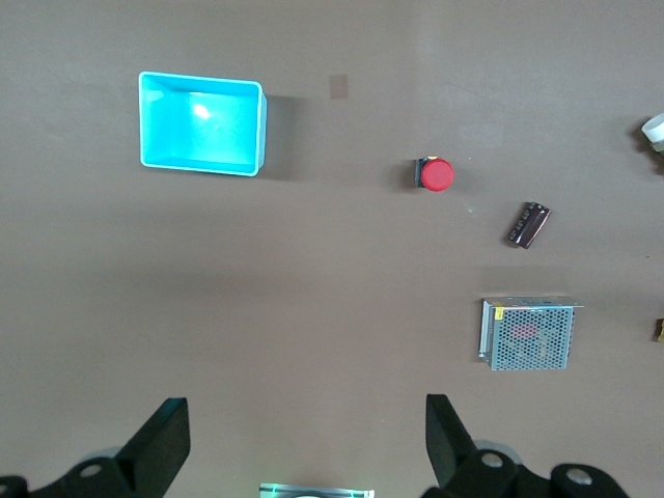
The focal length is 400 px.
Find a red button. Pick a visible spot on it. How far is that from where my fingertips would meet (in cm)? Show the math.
Where the fingertips would meet: at (310, 405), depth ≈ 16.4 cm
Red button: at (437, 171), depth ≈ 47.3 cm
Forward = object depth - fingertip depth = 47.3 - 16.4 = 30.9 cm
Right of the fingertips ≈ 13.0 cm
Down from the fingertips ≈ -15.9 cm
Total distance = √(forward² + right² + down²) = √(30.9² + 13.0² + (-15.9)²) = 37.1 cm
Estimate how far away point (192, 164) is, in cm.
52.3
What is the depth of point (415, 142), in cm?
54.1
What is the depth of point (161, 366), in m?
0.631
